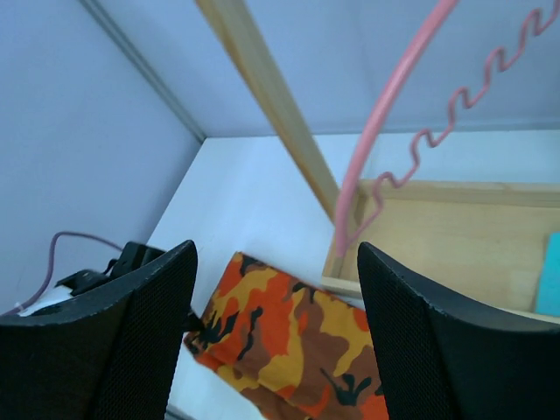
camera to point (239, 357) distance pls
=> 63.7 cm
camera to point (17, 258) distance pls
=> 71.5 cm
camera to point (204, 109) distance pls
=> 102.0 cm
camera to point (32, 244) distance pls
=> 73.7 cm
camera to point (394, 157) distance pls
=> 77.2 cm
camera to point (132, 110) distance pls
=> 91.5 cm
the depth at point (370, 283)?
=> 13.0 cm
